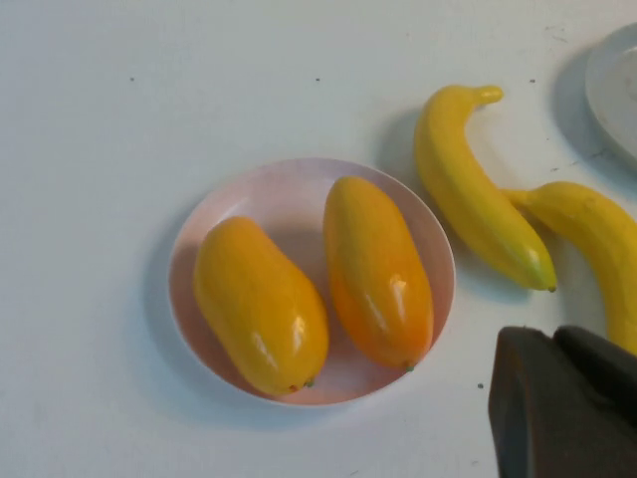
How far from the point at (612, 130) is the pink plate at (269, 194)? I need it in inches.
10.8 in
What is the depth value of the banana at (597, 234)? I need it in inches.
15.3 in
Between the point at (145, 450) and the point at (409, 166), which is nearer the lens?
the point at (145, 450)
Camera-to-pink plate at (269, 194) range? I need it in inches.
17.1 in
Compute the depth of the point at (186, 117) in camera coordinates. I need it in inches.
19.3 in
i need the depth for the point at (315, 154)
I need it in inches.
18.4 in
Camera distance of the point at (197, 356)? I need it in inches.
14.4 in
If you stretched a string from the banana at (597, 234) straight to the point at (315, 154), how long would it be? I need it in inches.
8.2 in
